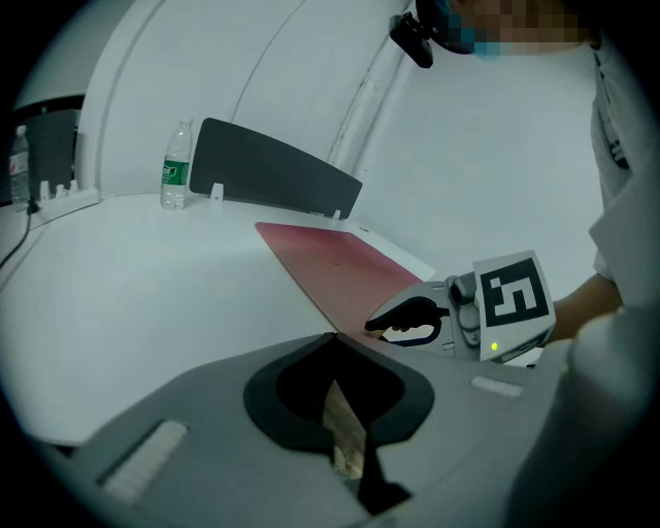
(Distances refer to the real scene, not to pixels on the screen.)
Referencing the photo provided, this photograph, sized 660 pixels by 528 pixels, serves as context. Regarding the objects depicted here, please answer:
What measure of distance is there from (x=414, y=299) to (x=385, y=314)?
0.040 m

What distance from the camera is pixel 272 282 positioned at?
230 millimetres

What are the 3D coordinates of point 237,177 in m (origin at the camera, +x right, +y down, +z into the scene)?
(-0.322, -0.287, 0.446)

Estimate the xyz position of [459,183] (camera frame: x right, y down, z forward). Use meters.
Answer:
(0.696, -0.432, 0.657)

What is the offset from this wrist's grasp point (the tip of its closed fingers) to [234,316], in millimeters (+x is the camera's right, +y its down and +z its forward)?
(-117, 8, 43)

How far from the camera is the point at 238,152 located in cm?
39.6

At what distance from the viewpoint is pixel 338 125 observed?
661 mm

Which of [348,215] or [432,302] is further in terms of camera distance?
[348,215]

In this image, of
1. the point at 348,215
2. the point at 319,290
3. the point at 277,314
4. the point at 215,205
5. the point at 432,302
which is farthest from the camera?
the point at 348,215

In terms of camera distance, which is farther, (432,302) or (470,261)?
(470,261)

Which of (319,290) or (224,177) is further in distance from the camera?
(224,177)

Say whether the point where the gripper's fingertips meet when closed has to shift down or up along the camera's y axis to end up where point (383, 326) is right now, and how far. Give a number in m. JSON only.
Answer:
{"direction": "down", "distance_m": 0.032}

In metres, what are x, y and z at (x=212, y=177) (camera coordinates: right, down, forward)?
(-0.383, -0.271, 0.393)

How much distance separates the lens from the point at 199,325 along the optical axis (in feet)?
0.403

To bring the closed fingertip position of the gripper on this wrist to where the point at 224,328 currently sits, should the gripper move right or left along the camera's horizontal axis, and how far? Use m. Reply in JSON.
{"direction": "left", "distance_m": 0.119}

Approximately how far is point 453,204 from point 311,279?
88.9 cm

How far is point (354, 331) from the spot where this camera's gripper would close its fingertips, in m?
0.107

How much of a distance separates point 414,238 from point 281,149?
827 millimetres

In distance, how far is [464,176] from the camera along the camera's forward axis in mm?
632

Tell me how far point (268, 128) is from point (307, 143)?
20.5 centimetres

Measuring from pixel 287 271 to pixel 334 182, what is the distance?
0.611 meters

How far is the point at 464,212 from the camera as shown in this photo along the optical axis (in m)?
0.667

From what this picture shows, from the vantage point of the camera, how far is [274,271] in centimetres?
25.4

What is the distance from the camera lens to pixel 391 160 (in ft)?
2.910

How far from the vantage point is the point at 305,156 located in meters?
0.546

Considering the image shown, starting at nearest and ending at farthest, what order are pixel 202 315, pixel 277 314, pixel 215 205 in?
pixel 202 315, pixel 277 314, pixel 215 205

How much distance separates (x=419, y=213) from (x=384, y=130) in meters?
0.558
